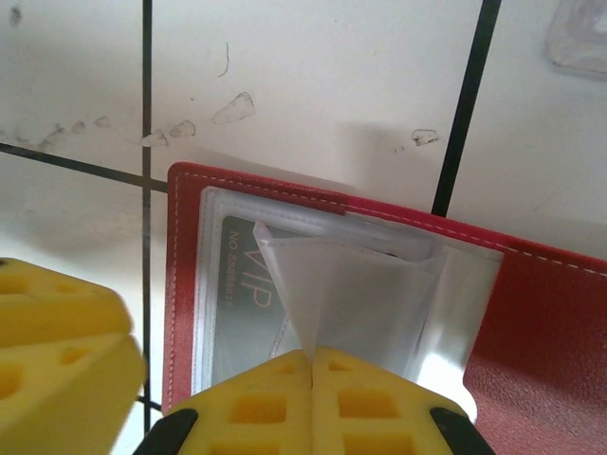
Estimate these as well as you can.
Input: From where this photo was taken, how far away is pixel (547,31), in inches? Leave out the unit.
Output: 3.2
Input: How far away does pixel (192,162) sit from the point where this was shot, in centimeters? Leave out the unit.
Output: 12.6
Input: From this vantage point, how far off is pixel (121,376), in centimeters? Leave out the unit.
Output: 8.8
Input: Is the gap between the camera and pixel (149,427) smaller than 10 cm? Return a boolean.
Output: false
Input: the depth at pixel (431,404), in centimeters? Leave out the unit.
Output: 6.4
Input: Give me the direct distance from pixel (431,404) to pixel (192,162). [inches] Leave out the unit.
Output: 4.0
